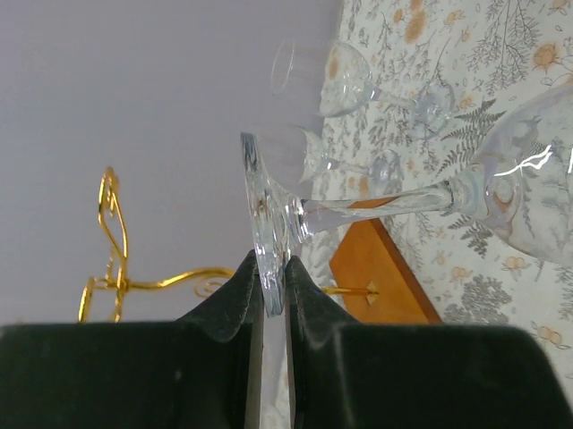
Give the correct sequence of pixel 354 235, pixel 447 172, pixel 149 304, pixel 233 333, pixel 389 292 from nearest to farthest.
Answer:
pixel 233 333, pixel 447 172, pixel 389 292, pixel 354 235, pixel 149 304

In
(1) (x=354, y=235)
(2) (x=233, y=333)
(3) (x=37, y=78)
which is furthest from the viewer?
(3) (x=37, y=78)

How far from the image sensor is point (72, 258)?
59.5 cm

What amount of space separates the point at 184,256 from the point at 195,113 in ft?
0.872

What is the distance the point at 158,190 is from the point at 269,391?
475 millimetres

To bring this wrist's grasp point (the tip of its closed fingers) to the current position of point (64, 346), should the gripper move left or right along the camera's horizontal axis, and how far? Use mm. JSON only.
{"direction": "left", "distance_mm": 19}

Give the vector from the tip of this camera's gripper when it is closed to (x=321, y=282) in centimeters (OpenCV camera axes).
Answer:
(7.6, 9.8, 47.4)

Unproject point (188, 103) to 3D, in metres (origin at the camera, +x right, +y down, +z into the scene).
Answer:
(-0.164, -0.206, 0.629)

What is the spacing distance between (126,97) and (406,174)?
472mm

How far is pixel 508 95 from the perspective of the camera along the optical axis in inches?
12.95

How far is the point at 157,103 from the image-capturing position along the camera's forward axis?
612 millimetres

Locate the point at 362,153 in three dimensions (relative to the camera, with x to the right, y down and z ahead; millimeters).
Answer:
(130, -102, 553)

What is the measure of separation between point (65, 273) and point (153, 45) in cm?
41.9

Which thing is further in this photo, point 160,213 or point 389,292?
point 160,213

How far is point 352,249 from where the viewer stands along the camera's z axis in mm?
508

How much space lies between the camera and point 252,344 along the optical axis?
83mm

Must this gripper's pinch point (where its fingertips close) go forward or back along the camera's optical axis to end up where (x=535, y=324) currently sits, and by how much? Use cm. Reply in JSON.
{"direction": "forward", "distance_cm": 13.2}

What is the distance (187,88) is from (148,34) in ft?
0.346

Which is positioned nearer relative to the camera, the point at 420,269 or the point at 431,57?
the point at 420,269

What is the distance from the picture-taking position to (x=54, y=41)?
548 millimetres

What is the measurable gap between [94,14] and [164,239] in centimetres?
38.7

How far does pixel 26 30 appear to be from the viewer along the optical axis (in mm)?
534

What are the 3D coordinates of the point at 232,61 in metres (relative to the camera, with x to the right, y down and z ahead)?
(-0.087, -0.290, 0.647)

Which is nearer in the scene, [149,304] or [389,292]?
[389,292]

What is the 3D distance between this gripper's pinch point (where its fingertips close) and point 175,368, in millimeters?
115

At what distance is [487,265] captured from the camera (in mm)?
328

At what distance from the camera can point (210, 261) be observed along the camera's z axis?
0.677 m
